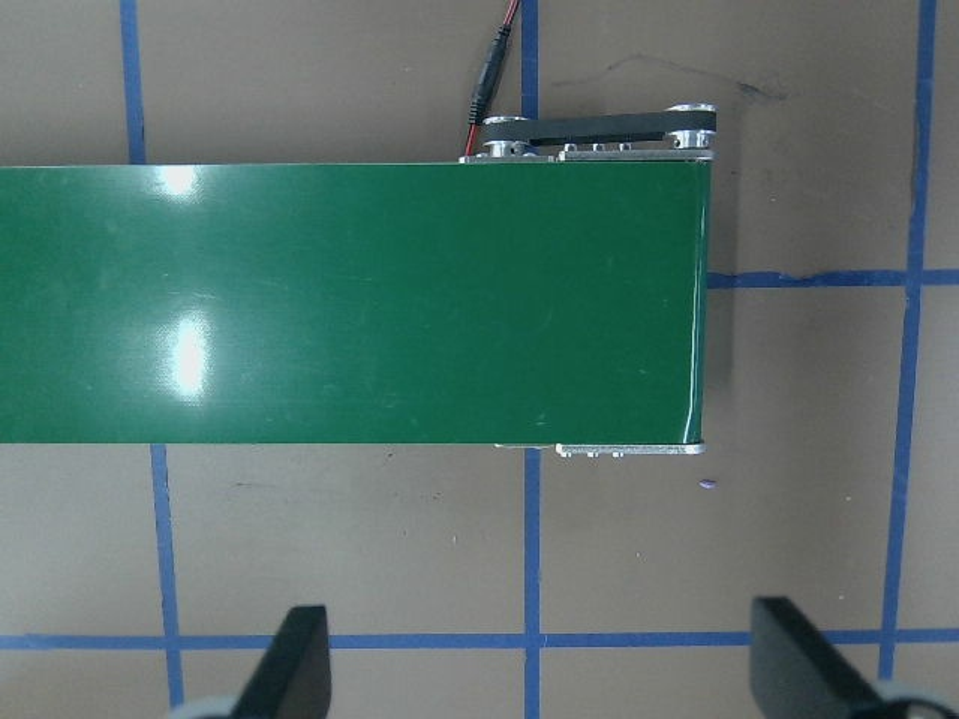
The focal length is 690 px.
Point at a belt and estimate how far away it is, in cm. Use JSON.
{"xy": [352, 298], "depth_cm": 37.4}
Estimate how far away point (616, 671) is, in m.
0.471
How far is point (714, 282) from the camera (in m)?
0.433
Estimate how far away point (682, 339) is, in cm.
37.2
